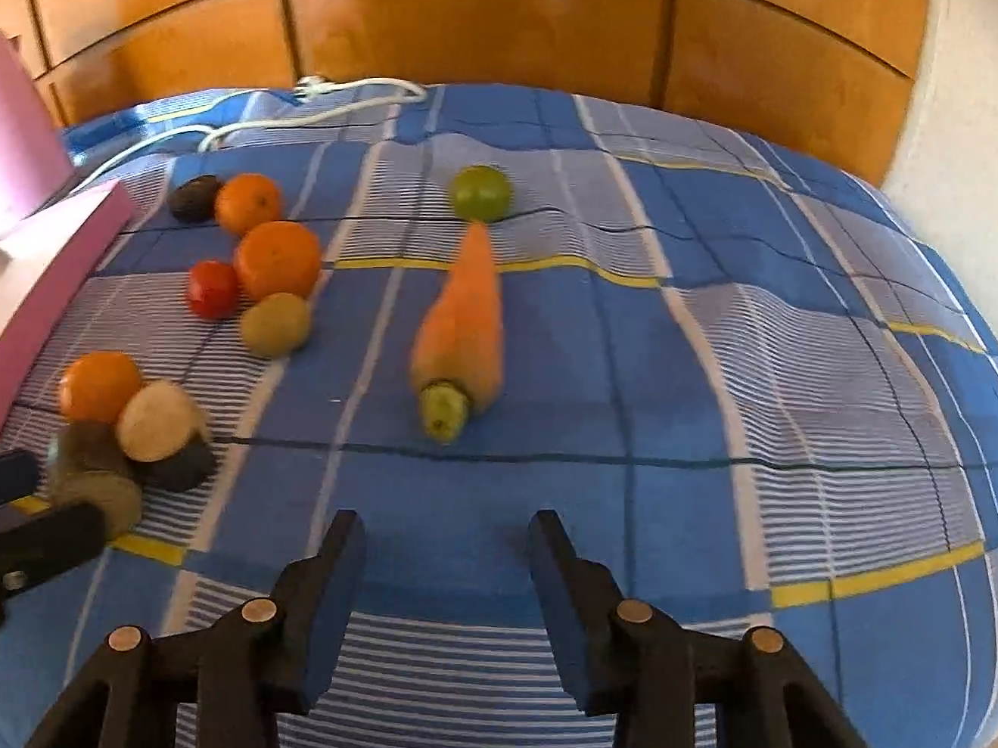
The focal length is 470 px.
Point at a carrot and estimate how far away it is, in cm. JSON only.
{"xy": [456, 369], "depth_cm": 14.4}
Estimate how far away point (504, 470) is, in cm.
14.2
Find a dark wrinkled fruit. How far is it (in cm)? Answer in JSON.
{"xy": [191, 202], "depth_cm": 25.4}
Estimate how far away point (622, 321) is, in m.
0.187
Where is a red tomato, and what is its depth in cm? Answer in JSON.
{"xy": [212, 287], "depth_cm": 18.7}
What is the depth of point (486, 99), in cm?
36.1
